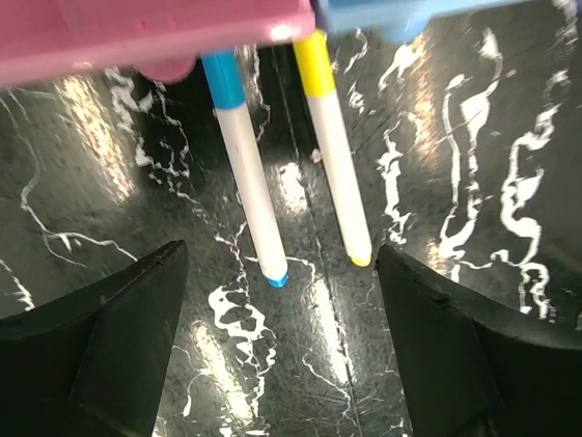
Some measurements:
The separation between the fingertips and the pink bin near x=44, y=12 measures 108 mm.
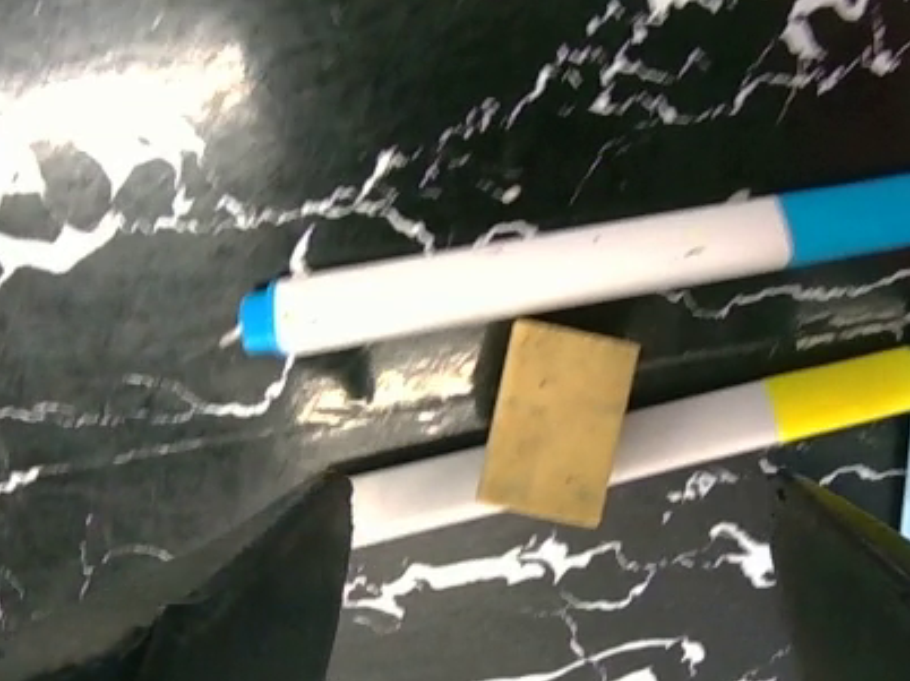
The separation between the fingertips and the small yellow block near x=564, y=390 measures 18 mm.
